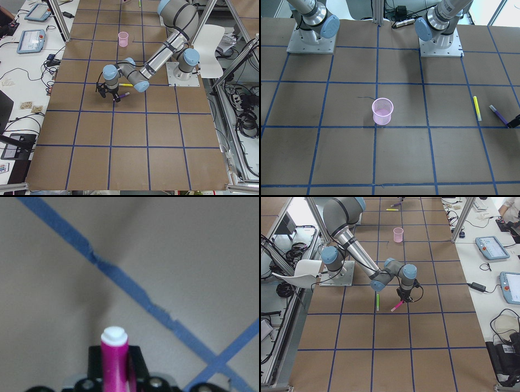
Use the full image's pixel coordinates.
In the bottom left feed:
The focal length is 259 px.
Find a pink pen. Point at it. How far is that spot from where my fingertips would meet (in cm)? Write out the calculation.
Where the fingertips would meet: pixel (113, 362), depth ~ 16.0 cm
Pink pen: pixel (114, 369), depth ~ 12.8 cm
Ahead = object depth - fingertip depth = 12.8 - 16.0 = -3.2 cm
Right of the fingertips ~ -0.2 cm
Down from the fingertips ~ -0.8 cm
Straight-line distance = sqrt(ahead**2 + right**2 + down**2) = sqrt((-3.2)**2 + (-0.2)**2 + (-0.8)**2) = 3.3 cm
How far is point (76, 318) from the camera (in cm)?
18.5
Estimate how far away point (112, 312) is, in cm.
18.5
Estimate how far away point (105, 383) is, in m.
0.112
